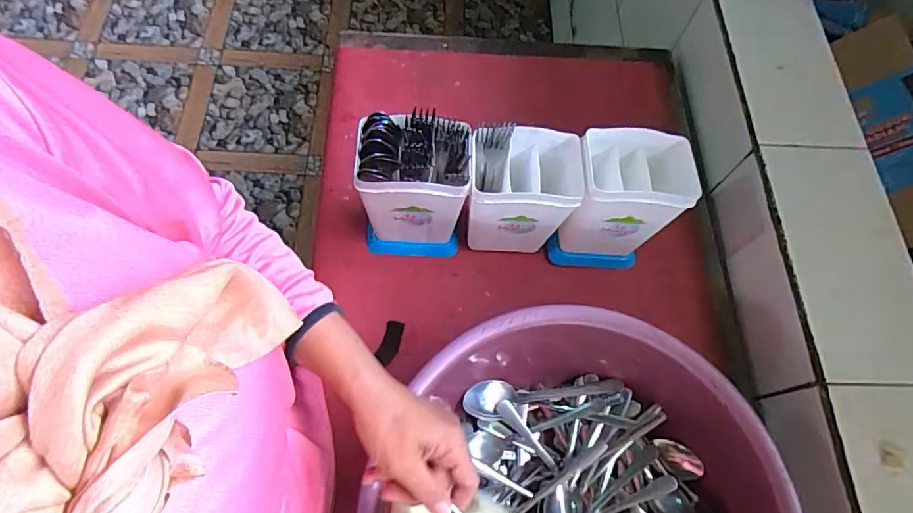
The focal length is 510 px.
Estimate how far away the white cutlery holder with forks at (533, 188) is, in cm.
62.3
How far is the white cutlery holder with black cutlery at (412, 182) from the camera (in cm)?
60.2
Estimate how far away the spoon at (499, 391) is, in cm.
57.4
